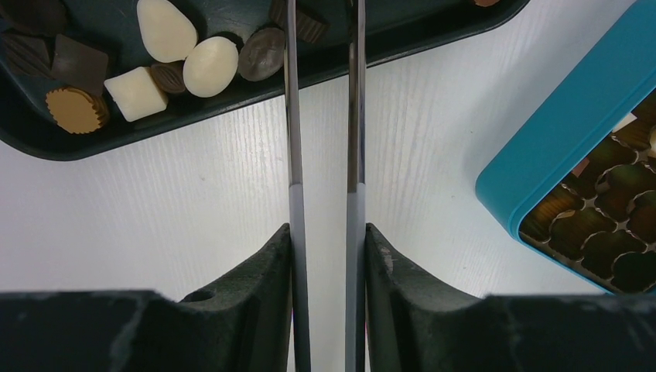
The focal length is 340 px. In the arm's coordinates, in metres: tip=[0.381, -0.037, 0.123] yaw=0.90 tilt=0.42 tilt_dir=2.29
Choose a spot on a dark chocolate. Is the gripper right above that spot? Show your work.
Dark chocolate: at (80, 63)
Where the gripper would land: (318, 143)
Error right in the image ≈ -0.137 m
Error up in the image ≈ 0.061 m
Image right, in the arm's axes = (cos(yaw), sin(yaw)) = (cos(0.90), sin(0.90)) = (0.622, 0.783)
Image up, in the arm's axes = (-sin(yaw), cos(yaw)) = (-0.783, 0.622)
Move = error right × image right + error up × image up = -0.137 × (0.622, 0.783) + 0.061 × (-0.783, 0.622) = (-0.133, -0.069) m
New position = tip + move = (0.381, -0.037) + (-0.133, -0.069) = (0.248, -0.106) m
Length of the move = √((-0.133)² + (-0.069)²) = 0.150 m
Lined up (within 0.02 m)? 0.150 ≥ 0.02, so no
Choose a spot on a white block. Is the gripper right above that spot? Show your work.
White block: at (140, 98)
Where the gripper would land: (318, 143)
Error right in the image ≈ -0.109 m
Error up in the image ≈ 0.040 m
Image right, in the arm's axes = (cos(yaw), sin(yaw)) = (cos(0.90), sin(0.90)) = (0.622, 0.783)
Image up, in the arm's axes = (-sin(yaw), cos(yaw)) = (-0.783, 0.622)
Move = error right × image right + error up × image up = -0.109 × (0.622, 0.783) + 0.040 × (-0.783, 0.622) = (-0.099, -0.060) m
New position = tip + move = (0.381, -0.037) + (-0.099, -0.060) = (0.282, -0.097) m
Length of the move = √((-0.099)² + (-0.060)²) = 0.116 m
Lined up (within 0.02 m)? 0.116 ≥ 0.02, so no
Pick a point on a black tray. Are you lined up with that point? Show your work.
Black tray: at (411, 25)
Where the gripper would land: (318, 143)
Error right in the image ≈ 0.060 m
Error up in the image ≈ 0.080 m
Image right, in the arm's axes = (cos(yaw), sin(yaw)) = (cos(0.90), sin(0.90)) = (0.622, 0.783)
Image up, in the arm's axes = (-sin(yaw), cos(yaw)) = (-0.783, 0.622)
Move = error right × image right + error up × image up = 0.060 × (0.622, 0.783) + 0.080 × (-0.783, 0.622) = (-0.025, 0.097) m
New position = tip + move = (0.381, -0.037) + (-0.025, 0.097) = (0.356, 0.060) m
Length of the move = √((-0.025)² + 0.097²) = 0.100 m
Lined up (within 0.02 m)? 0.100 ≥ 0.02, so no
